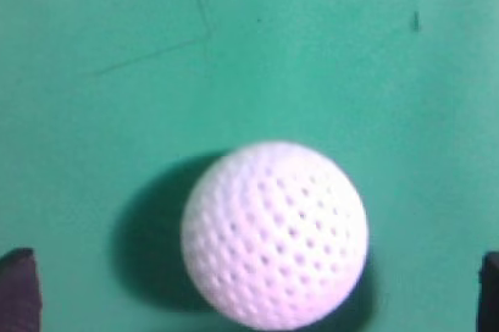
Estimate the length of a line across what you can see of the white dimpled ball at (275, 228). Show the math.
Real size: about 4.0 cm
Endpoints: (275, 142), (275, 330)
Apparent size = 330 - 142 = 188 px
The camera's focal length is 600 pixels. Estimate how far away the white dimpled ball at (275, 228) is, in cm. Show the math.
Depth = focal length * real size / apparent size = 600 * 4.0 / 188 = 12.8 cm
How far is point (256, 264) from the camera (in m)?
0.122
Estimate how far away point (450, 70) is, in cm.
14.4
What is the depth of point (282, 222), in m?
0.121
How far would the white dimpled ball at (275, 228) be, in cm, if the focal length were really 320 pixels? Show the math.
Depth = focal length * real size / apparent size = 320 * 4.0 / 188 = 6.8 cm
